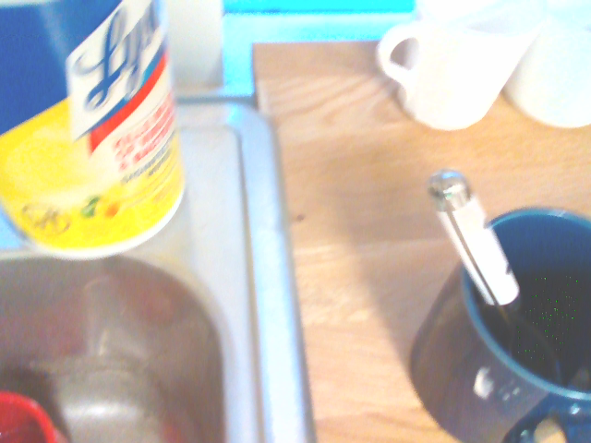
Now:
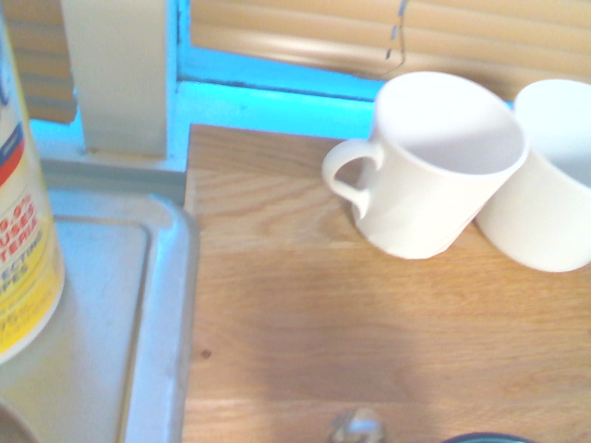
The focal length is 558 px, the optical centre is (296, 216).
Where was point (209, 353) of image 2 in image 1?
[302, 217]
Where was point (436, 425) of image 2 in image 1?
hidden
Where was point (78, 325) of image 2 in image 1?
[201, 205]
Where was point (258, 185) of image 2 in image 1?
[316, 87]
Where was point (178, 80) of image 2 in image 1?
[224, 13]
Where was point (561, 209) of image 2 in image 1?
[577, 67]
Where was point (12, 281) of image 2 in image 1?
[159, 165]
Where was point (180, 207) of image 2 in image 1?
[257, 110]
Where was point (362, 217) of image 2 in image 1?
[409, 98]
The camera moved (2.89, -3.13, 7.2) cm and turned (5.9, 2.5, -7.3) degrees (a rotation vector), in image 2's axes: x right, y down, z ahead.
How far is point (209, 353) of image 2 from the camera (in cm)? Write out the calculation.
Same point in image 1: (302, 217)
Lens distortion: small
Corrected for the turn = (302, 217) rotated by (-5.9, -2.5, 7.3) degrees = (274, 274)
Parallax in y = 274 - 353 = -79 px
Pixels from centre = 274 - 216 = 58 px
Depth = (focal length * move down - pixels from centre * move ahead) / parallax = (558 * (-3.13) - 58 * 7.2) / (-79) = (-1746.54 - 417.6) / (-79) = -2164.14 / (-79) = 27.4 cm
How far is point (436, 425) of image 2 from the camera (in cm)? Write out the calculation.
Same point in image 1: hidden, so can't triangulate
Depth by eye ~ 27.3 cm
